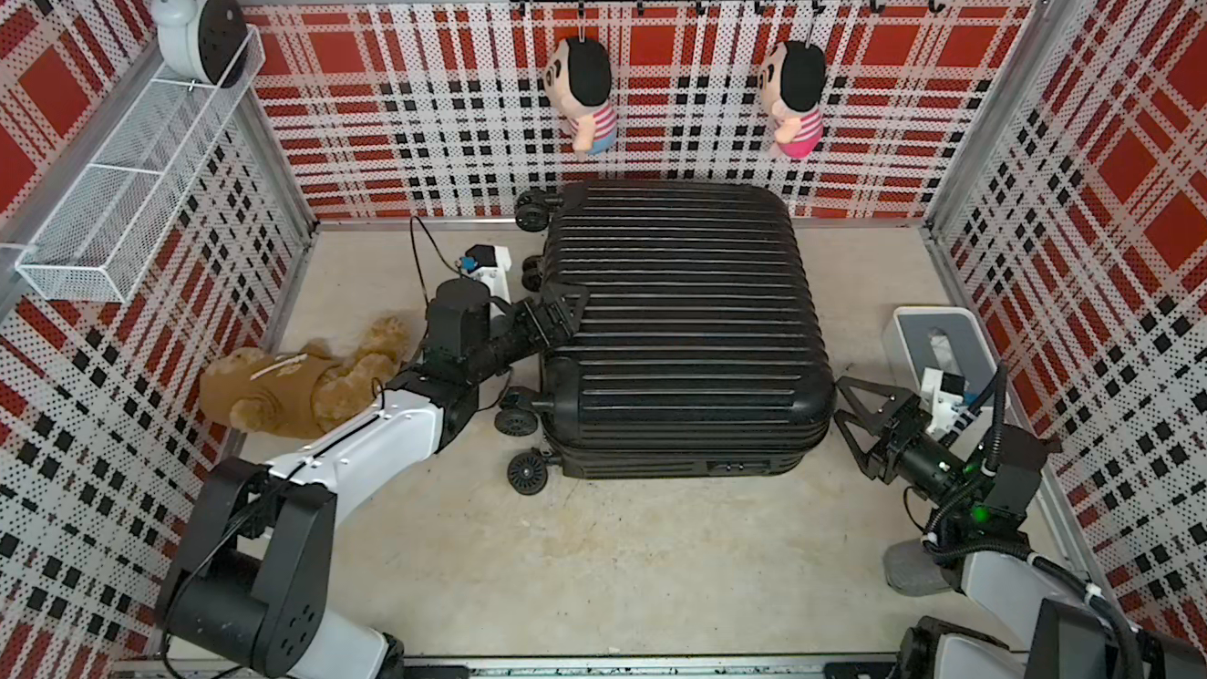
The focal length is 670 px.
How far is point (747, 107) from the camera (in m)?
1.111
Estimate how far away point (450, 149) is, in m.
1.170
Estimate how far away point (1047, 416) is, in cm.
99.3
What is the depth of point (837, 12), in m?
0.973
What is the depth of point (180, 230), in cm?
91.7
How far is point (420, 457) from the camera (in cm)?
62.4
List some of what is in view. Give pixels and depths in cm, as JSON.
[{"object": "white alarm clock", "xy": [203, 33], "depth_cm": 78.9}, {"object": "hanging doll blue shorts", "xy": [578, 71], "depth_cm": 93.8}, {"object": "white wire mesh shelf", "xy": [104, 236], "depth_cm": 70.4}]
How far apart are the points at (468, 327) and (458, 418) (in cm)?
9.2
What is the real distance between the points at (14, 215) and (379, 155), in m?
0.582
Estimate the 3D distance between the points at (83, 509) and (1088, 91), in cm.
134.4
